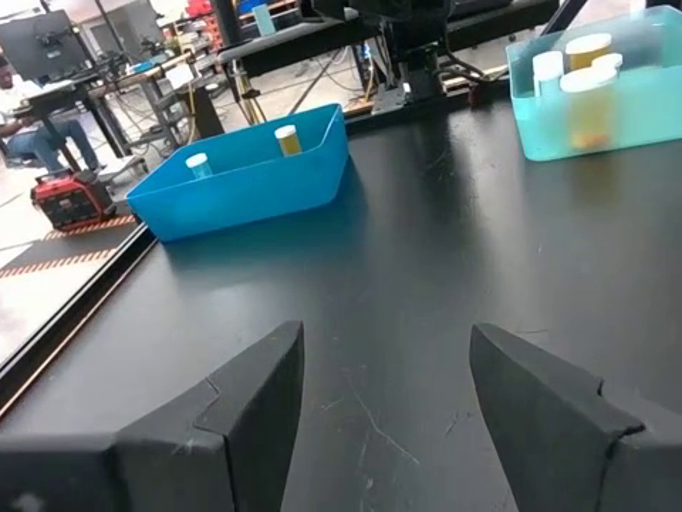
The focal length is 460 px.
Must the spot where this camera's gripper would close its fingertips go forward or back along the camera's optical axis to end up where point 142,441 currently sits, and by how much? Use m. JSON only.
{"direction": "back", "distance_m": 0.069}

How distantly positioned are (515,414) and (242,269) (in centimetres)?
45.9

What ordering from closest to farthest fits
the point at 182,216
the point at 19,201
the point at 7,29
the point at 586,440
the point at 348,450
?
1. the point at 586,440
2. the point at 348,450
3. the point at 182,216
4. the point at 7,29
5. the point at 19,201

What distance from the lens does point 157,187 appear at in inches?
26.16

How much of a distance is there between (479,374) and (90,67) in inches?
168.12

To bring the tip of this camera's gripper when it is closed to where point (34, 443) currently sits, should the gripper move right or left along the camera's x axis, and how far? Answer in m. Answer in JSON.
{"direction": "left", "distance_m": 0.035}

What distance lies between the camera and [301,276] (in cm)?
47.0

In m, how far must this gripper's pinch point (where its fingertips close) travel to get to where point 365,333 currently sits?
0.268

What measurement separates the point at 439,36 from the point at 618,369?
0.661 m

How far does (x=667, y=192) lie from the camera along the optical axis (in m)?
0.399

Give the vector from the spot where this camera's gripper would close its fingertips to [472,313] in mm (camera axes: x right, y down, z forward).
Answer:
(90, 25, 246)

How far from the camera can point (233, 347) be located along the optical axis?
41.2 centimetres

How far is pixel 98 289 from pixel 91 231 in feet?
9.058

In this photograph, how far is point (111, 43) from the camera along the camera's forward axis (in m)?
3.800

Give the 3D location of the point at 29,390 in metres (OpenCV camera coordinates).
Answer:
(-0.309, 0.133, 0.455)

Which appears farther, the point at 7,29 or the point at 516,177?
the point at 7,29

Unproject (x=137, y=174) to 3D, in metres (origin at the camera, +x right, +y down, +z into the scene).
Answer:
(-1.582, -0.633, 3.584)

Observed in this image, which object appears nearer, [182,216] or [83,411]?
[83,411]

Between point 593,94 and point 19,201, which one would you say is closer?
point 593,94

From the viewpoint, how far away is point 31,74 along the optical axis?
3425 mm

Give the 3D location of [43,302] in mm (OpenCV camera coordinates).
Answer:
(-1565, 244, 2418)

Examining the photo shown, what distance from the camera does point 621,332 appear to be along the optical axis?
0.301 meters

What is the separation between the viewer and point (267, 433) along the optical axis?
7.4cm

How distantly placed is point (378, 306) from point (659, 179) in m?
0.285

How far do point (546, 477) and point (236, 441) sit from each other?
4.9 centimetres

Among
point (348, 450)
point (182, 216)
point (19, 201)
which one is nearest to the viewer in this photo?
point (348, 450)

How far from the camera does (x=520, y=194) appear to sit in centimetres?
46.5
